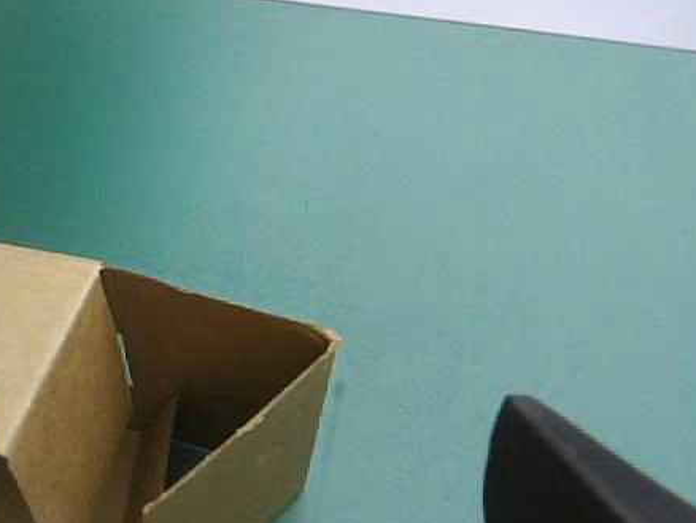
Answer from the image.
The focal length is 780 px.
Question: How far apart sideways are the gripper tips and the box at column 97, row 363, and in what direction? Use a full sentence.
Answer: For the fingers to line up with the box at column 97, row 363, the hand should shift 0.063m left.

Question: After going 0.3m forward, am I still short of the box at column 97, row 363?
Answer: nope

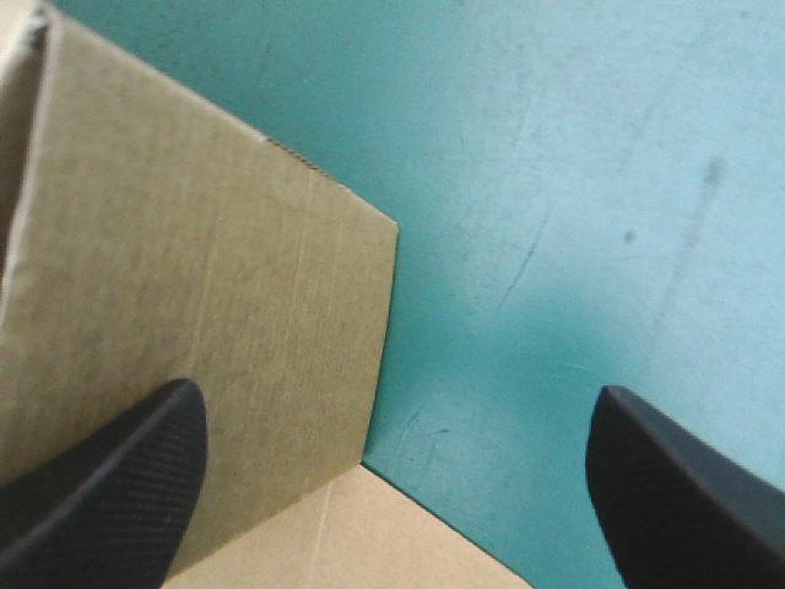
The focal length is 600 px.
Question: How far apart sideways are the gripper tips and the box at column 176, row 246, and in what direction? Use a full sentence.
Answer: For the fingers to line up with the box, the hand should shift 0.043m left.

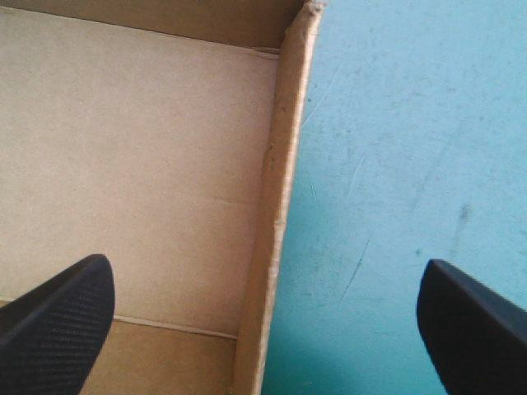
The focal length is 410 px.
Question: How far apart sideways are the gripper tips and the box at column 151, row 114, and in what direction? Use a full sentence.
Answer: For the fingers to line up with the box, the hand should shift 0.070m left.

